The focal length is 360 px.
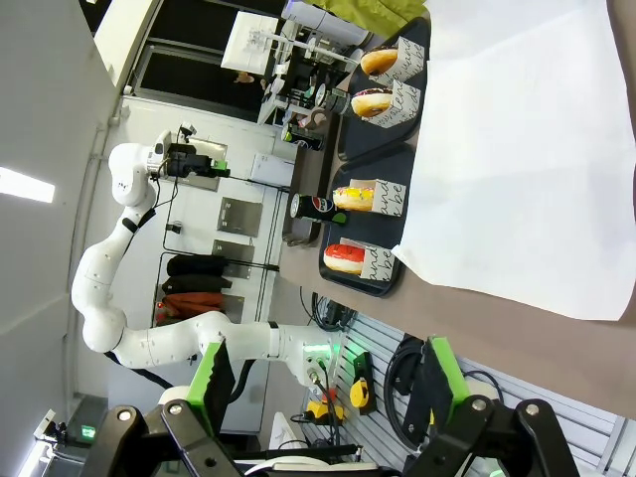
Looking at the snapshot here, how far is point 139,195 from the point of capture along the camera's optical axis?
879 mm

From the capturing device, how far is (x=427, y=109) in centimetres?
47.5

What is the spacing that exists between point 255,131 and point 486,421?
183.22 inches

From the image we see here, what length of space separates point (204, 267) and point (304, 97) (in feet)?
7.184

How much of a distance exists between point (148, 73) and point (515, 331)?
16.271ft

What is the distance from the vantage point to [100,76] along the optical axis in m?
2.905

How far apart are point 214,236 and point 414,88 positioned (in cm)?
393.5

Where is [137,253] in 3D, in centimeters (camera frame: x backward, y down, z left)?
(-392.6, 9.8, 215.8)

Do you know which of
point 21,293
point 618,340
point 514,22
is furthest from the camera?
point 21,293

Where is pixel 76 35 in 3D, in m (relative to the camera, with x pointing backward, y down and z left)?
(-2.057, -1.692, 1.951)

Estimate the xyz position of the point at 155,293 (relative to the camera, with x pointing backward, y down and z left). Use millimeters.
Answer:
(-3995, 575, 1957)

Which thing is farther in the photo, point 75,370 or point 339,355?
point 75,370

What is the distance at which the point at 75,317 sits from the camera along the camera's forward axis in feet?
11.224

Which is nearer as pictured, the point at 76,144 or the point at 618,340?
the point at 618,340

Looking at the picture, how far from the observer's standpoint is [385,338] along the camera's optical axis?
825 millimetres

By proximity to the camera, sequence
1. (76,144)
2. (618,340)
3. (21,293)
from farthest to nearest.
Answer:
1. (76,144)
2. (21,293)
3. (618,340)

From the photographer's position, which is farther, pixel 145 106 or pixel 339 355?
pixel 145 106

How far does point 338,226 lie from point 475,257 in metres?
0.448

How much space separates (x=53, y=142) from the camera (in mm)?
2331

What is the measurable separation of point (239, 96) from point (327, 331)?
4126 millimetres

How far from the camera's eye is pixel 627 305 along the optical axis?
20.0cm

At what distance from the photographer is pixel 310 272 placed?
915 mm

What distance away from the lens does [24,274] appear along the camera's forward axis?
2182mm
